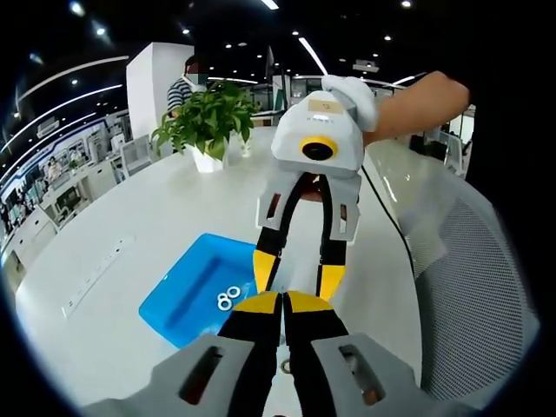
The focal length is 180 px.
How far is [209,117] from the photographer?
470 mm

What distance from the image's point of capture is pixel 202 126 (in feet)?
1.665

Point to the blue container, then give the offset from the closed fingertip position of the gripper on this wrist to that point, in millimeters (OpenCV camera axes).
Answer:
(178, 301), offset (-151, 73, 93)

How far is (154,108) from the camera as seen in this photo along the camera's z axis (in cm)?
204.7

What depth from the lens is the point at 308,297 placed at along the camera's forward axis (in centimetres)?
9.7

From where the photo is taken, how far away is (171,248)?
0.313 m

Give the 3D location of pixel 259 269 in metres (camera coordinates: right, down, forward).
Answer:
(-0.020, 0.055, 0.160)

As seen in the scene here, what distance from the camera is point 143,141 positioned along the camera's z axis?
1783mm

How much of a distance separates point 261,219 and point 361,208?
31.9 cm

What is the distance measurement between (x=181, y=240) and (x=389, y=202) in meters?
0.504

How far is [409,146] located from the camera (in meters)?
3.975

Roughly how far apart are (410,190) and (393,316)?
8.883ft

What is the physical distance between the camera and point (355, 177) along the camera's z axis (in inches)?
6.42

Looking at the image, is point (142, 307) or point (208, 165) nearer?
point (142, 307)

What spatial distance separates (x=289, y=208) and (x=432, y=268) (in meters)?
0.295

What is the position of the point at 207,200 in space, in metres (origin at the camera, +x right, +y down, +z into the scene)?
(-0.202, -0.024, 0.470)

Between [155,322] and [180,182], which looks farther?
[180,182]

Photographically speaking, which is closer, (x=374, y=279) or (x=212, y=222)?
(x=374, y=279)
